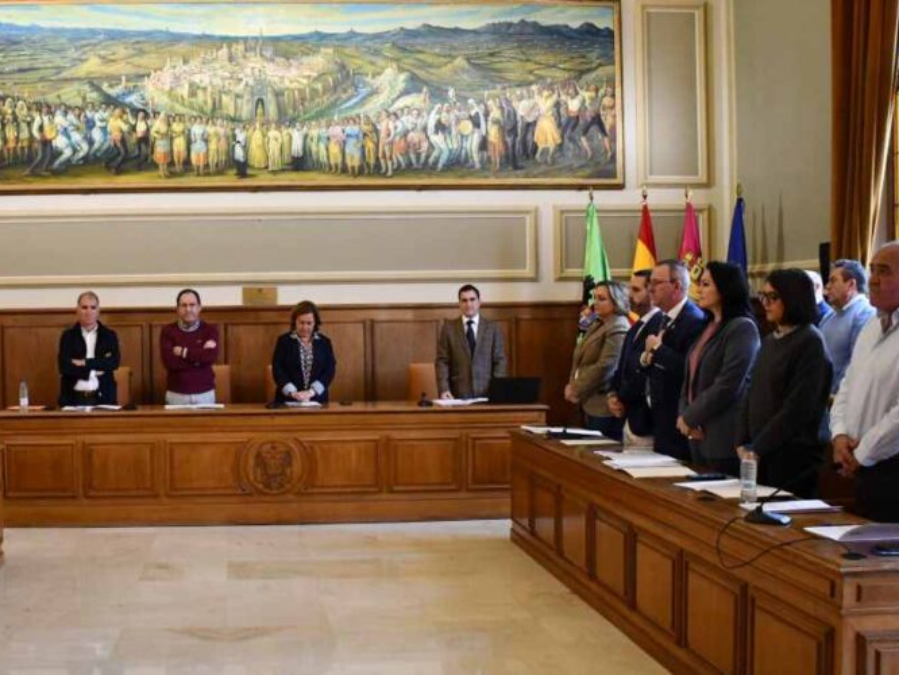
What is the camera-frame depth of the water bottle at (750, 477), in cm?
387.5
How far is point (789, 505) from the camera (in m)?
3.799
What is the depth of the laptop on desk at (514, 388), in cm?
783.2
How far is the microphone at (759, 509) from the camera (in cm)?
354.7
